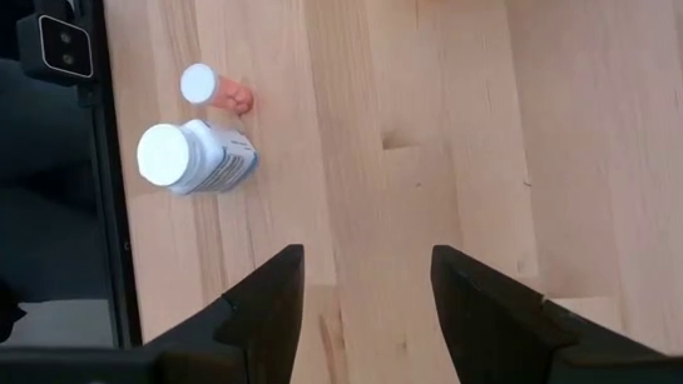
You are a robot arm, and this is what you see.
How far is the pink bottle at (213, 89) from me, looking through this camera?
0.265 m
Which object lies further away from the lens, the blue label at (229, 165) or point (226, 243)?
point (226, 243)
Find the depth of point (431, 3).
0.289 m
